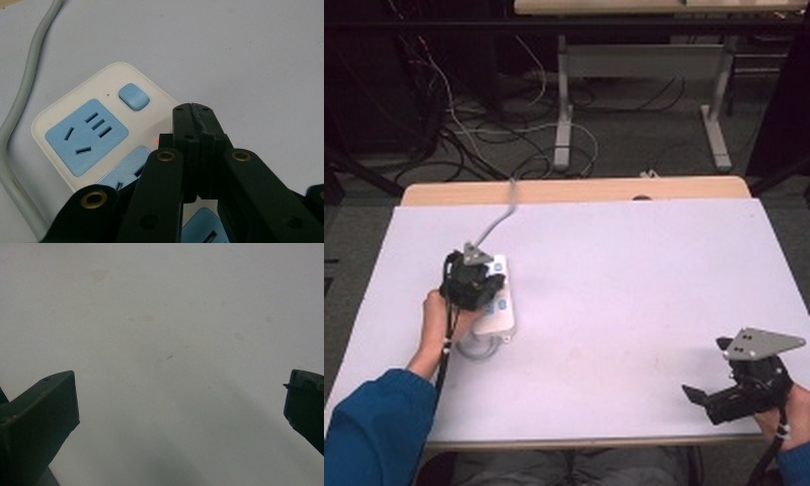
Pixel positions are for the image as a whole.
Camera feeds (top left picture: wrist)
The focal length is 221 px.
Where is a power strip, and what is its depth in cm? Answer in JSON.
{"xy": [82, 137], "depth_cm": 11.6}
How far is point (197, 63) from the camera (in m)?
0.17
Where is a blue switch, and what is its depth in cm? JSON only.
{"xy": [133, 95], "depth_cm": 12.5}
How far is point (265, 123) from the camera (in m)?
0.15
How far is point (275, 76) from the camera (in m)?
0.17
